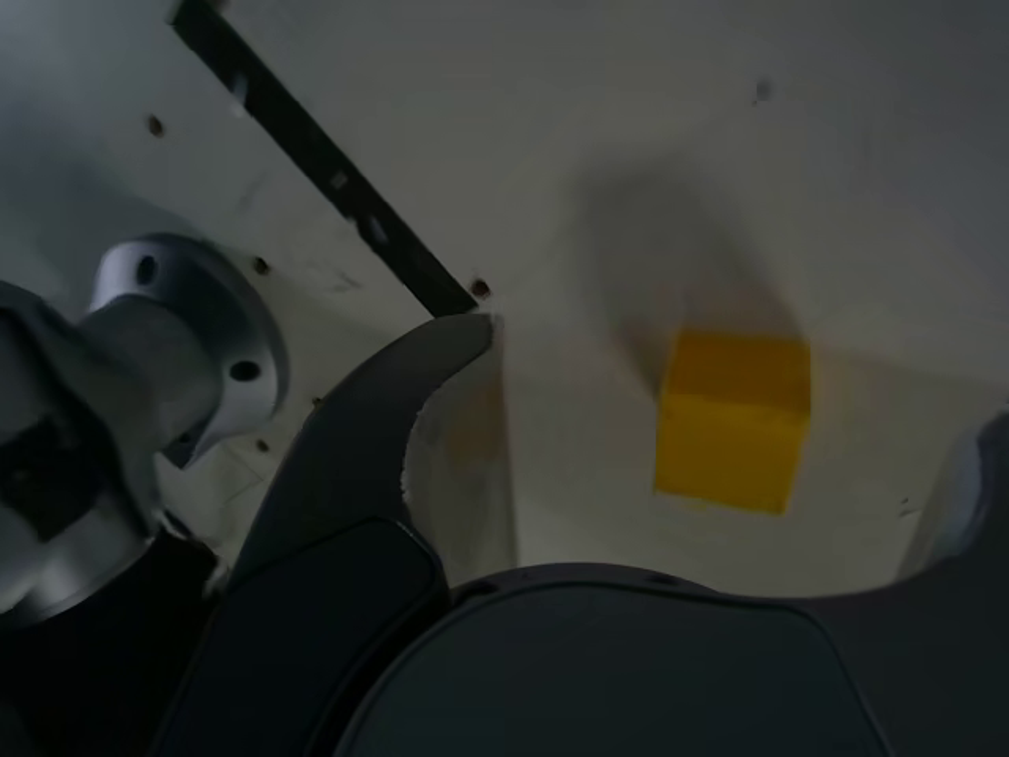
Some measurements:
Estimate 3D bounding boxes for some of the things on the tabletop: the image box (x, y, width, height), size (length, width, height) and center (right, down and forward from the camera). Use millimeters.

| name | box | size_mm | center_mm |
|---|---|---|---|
| yellow cube | [654, 330, 156, 184] | [39, 36, 44] | [71, 10, 193] |

